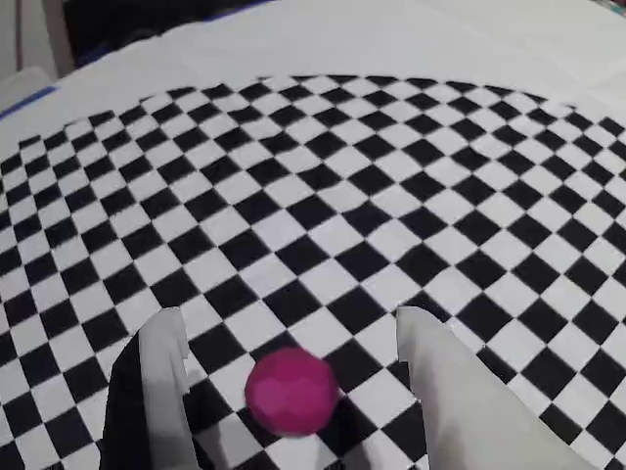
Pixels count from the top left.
**Estimate the distance from the camera to the ball located at (290, 393). Give it in inches. Reply in plain English.**
The distance between the lens and the ball located at (290, 393) is 6.9 inches.

**Estimate how far from the lens the spot at pixel (345, 108) is. Give it in inches. Reply in plain English.**
From the viewpoint of this photo, the spot at pixel (345, 108) is 13.7 inches away.

**Tell me the distance from the viewpoint to the spot at pixel (212, 400). Give it in inches. Reply in plain English.**
The camera sees the spot at pixel (212, 400) at a depth of 8.0 inches.

**how far the spot at pixel (212, 400) from the spot at pixel (345, 108)
Give it in inches. Reply in plain English.**
The real-world distance between the spot at pixel (212, 400) and the spot at pixel (345, 108) is approximately 8.5 inches.

